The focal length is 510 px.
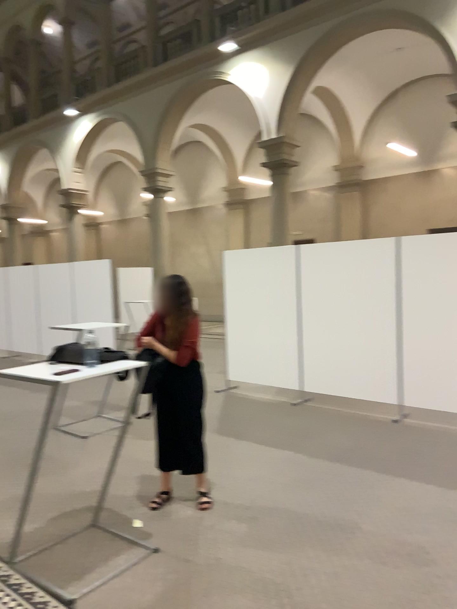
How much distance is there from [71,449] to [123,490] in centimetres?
107

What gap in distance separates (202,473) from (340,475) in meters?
1.10

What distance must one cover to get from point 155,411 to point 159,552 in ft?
2.94

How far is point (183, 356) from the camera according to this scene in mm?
3312

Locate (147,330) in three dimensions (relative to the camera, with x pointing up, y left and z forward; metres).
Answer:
(-0.23, 0.55, 3.49)

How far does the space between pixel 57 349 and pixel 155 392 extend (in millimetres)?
714

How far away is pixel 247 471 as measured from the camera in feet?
13.1

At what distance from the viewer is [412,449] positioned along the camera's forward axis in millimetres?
4383

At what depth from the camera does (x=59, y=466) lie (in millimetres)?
4195

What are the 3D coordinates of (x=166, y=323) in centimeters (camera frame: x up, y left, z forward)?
(-17, 41, 340)

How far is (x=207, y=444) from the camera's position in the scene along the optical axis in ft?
15.2

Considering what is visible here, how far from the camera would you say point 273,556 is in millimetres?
2801

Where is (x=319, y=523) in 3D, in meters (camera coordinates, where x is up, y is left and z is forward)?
(-1.40, -0.57, 3.16)

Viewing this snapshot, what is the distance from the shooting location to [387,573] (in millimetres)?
2633

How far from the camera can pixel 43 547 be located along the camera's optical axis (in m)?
2.96

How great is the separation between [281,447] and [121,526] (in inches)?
69.1

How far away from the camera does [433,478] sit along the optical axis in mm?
3797
